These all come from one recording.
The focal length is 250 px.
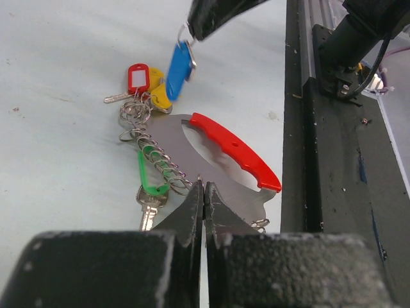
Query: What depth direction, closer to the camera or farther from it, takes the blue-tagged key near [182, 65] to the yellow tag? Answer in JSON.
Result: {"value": "farther"}
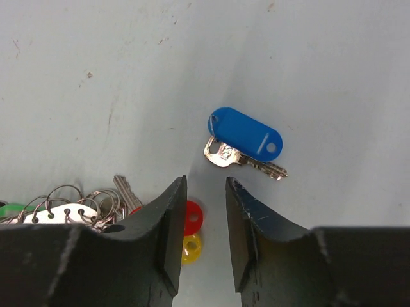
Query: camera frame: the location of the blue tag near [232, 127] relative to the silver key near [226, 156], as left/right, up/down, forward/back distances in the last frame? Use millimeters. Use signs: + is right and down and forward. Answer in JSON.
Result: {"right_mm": 3, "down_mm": -18, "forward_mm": -4}
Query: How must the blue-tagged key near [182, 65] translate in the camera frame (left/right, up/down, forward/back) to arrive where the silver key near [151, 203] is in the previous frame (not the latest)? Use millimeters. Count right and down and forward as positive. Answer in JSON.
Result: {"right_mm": -28, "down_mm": 99, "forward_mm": 31}
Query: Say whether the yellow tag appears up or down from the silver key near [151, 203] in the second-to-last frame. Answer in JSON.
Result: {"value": "up"}
